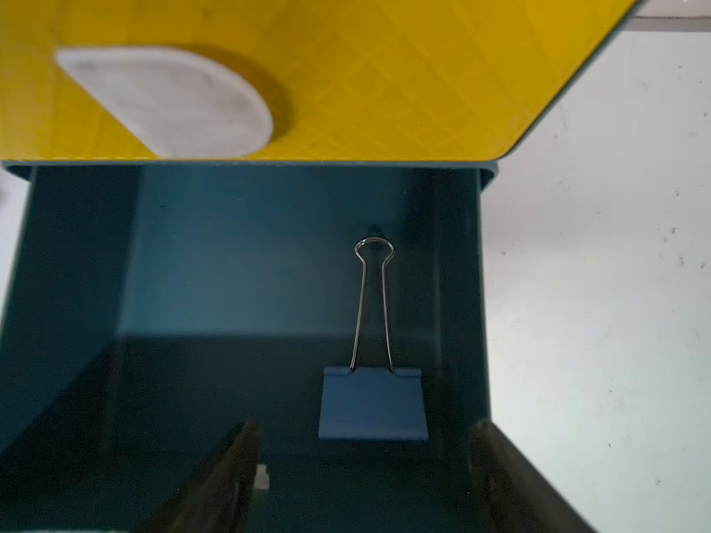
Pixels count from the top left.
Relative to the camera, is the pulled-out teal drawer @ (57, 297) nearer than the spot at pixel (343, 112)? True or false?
False.
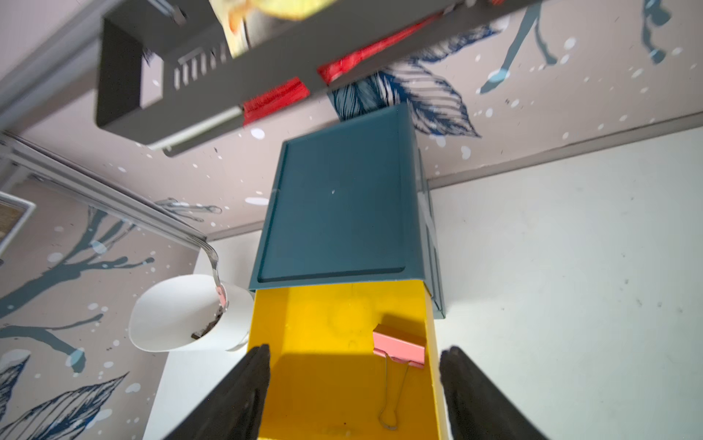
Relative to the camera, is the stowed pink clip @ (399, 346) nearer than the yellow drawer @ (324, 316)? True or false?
True.
